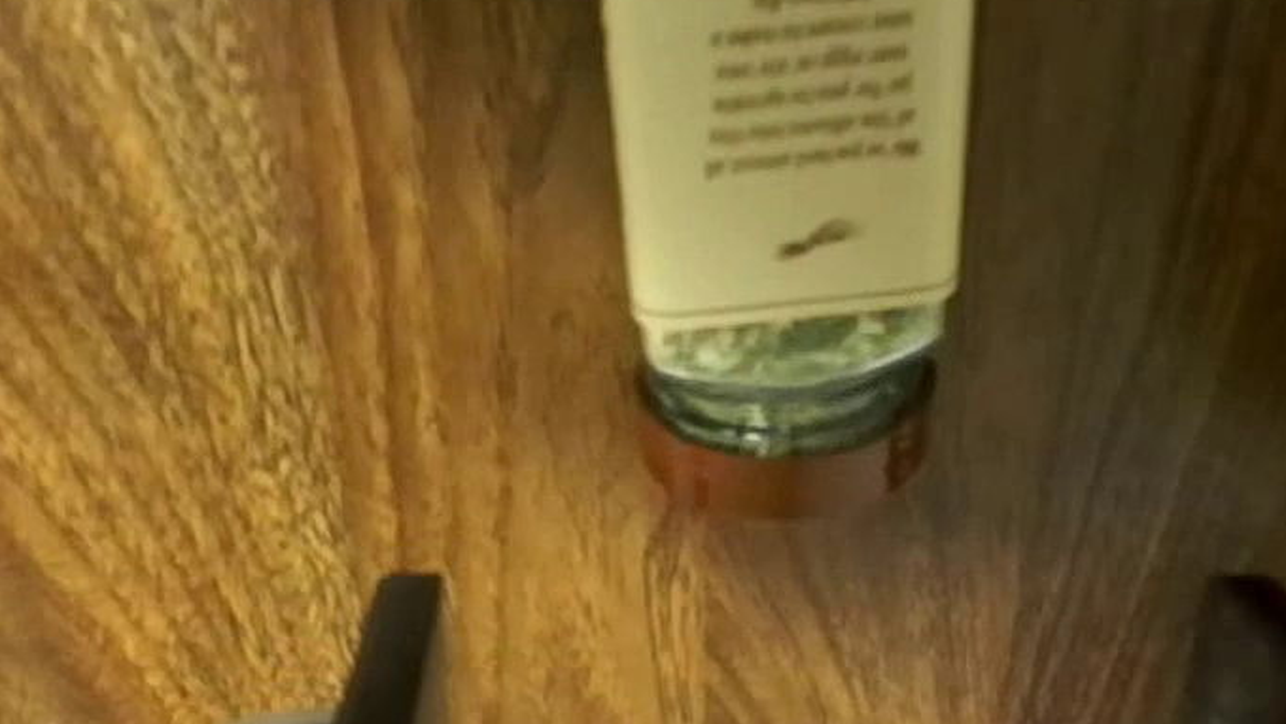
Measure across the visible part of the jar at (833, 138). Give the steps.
Real size ≈ 4.2 cm
Endpoints: (615, 138), (967, 138)
Size in pixels = 967 − 615 = 352 px
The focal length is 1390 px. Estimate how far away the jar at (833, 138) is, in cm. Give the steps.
Depth = focal length × real size ÷ size in pixels = 1390 × 4.2 ÷ 352 = 16.6 cm
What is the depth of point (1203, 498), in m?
0.256
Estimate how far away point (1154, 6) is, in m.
0.200
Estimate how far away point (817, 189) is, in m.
0.168
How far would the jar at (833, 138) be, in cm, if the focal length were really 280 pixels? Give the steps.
Depth = focal length × real size ÷ size in pixels = 280 × 4.2 ÷ 352 = 3.3 cm
